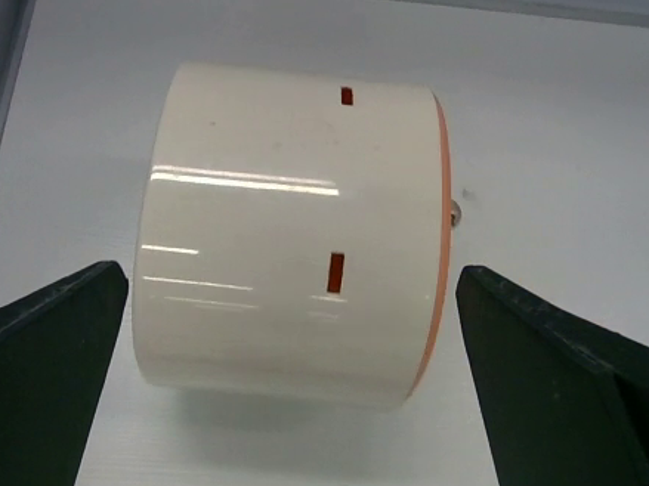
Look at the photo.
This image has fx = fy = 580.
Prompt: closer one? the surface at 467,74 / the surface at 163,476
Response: Going with the surface at 163,476.

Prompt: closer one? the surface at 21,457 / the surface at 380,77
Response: Going with the surface at 21,457.

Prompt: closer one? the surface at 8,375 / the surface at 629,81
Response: Going with the surface at 8,375.

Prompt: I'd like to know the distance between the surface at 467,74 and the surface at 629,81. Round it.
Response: Somewhere around 21 cm.

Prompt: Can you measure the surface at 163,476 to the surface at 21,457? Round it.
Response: It comes to 42 cm.

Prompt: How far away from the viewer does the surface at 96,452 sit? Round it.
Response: Looks like 48 cm.

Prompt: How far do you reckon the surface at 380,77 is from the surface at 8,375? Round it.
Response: The distance is about 61 cm.

